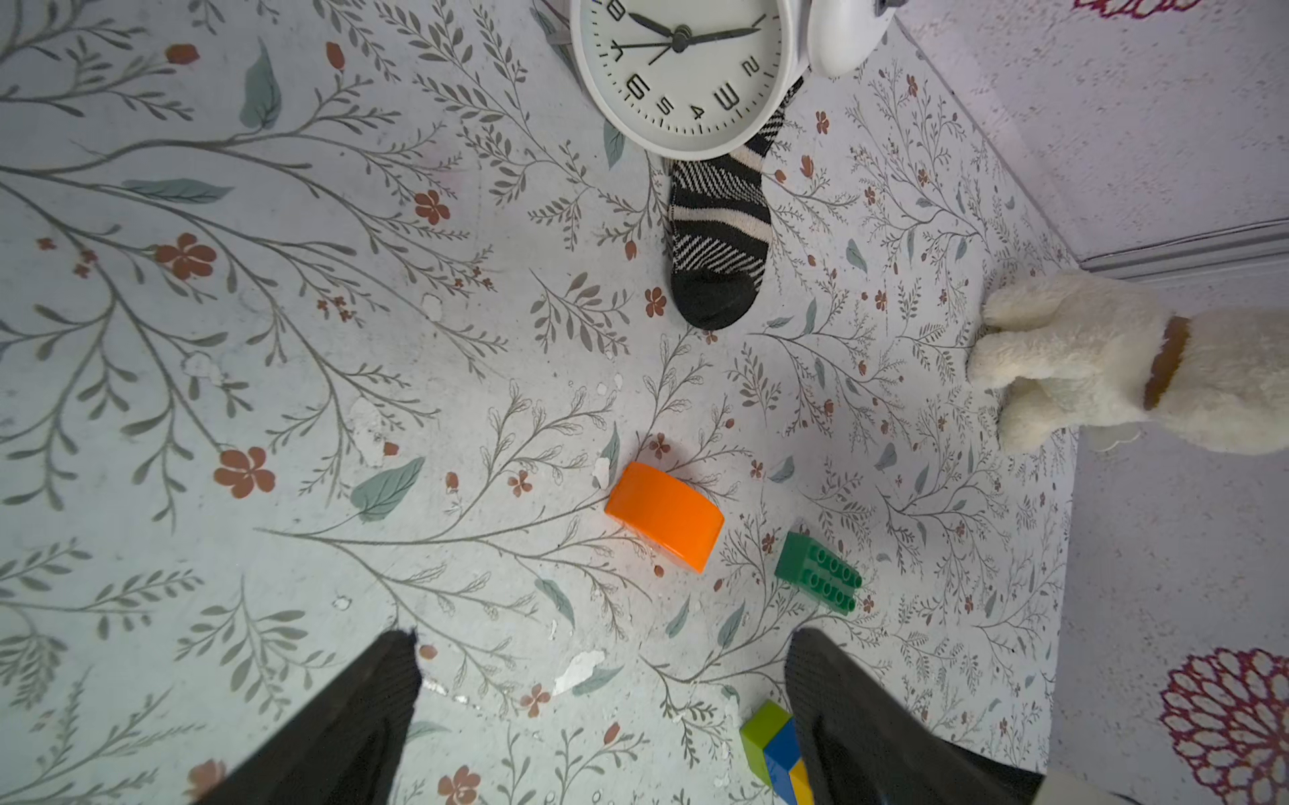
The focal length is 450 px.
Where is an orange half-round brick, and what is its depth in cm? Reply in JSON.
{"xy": [655, 504], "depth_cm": 23.1}
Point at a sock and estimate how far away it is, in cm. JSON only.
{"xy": [722, 233], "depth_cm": 26.8}
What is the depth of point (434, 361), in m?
0.204
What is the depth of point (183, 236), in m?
0.162
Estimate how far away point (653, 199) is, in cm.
26.1
